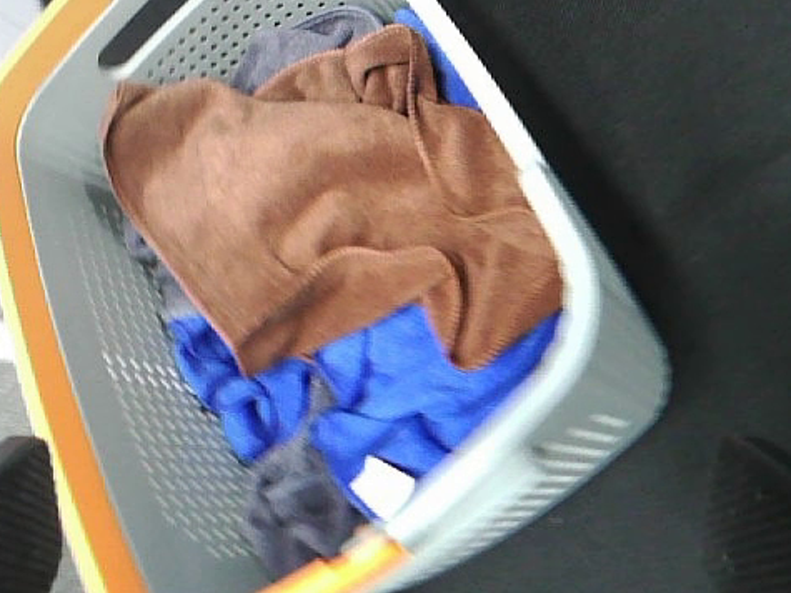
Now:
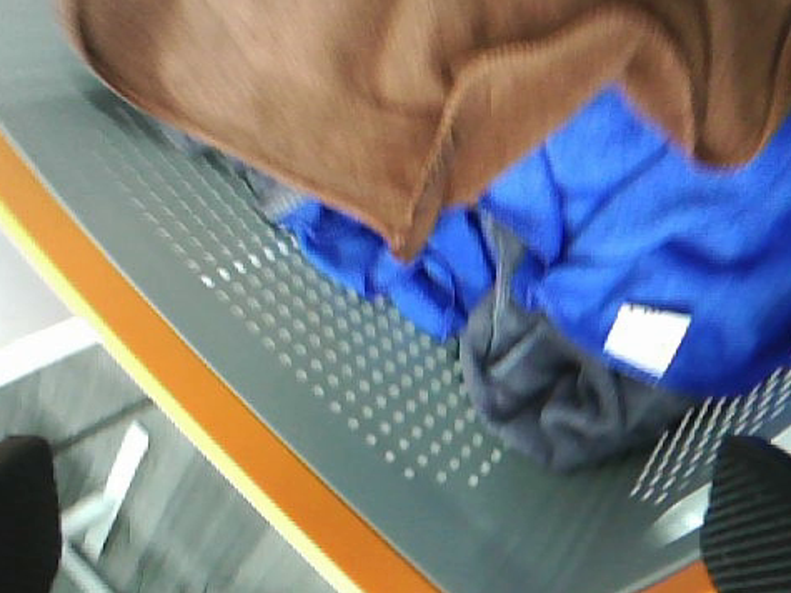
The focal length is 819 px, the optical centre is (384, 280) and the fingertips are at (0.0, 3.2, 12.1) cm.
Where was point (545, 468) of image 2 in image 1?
[269, 575]
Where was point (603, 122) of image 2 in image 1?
[409, 326]
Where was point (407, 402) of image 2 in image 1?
[194, 482]
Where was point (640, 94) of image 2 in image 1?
[435, 311]
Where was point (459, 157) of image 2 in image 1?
[311, 312]
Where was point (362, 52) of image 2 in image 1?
[280, 218]
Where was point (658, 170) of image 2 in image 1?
[429, 365]
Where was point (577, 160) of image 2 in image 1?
[385, 347]
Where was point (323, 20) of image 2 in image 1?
[265, 188]
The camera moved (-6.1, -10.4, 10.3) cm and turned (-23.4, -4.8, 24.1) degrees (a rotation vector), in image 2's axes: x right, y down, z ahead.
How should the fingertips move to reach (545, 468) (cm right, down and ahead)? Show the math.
Same point in image 1: (269, 575)
Lens distortion: small
With the camera's turn undone = (269, 575) rotated by (23.4, 4.8, -24.1) degrees = (397, 243)
Parallax in y = 243 − 468 = -225 px
Pixels from centre = 243 − 280 = -37 px
Depth = (focal length × move down − pixels from centre × move ahead) ÷ parallax = (819 × (-10.4) − (-37) × 10.3) ÷ (-225) = (-8517.6 − (-381.1)) ÷ (-225) = -8136.5 ÷ (-225) = 36.2 cm
Right of the camera = (x − centre x) × depth ÷ focal length = (545 − 384) × 36.2 ÷ 819 = 7.1 cm
Down from the camera = (y − centre y) × depth ÷ focal length = (468 − 280) × 36.2 ÷ 819 = 8.3 cm
Offset = (right, down, depth) − fingertips = (7.1, 8.3, 36.2) − (0.0, 3.2, 12.1) = (7.1, 5.1, 24.1) cm
Between the fingers? no
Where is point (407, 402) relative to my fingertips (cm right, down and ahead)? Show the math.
Same point in image 1: (194, 482)
Lens distortion: small
With the camera's turn undone = (194, 482) rotated by (23.4, 4.8, -24.1) degrees = (295, 195)
Parallax in y = 195 − 402 = -207 px
Pixels from centre = 195 − 280 = -85 px
Depth = (focal length × move down − pixels from centre × move ahead) ÷ parallax = (819 × (-10.4) − (-85) × 10.3) ÷ (-207) = (-8517.6 − (-875.5)) ÷ (-207) = -7642.1 ÷ (-207) = 36.9 cm
Right of the camera = (x − centre x) × depth ÷ focal length = (407 − 384) × 36.9 ÷ 819 = 1.0 cm
Down from the camera = (y − centre y) × depth ÷ focal length = (402 − 280) × 36.9 ÷ 819 = 5.5 cm
Offset = (right, down, depth) − fingertips = (1.0, 5.5, 36.9) − (0.0, 3.2, 12.1) = (1.0, 2.3, 24.8) cm
Between the fingers? no
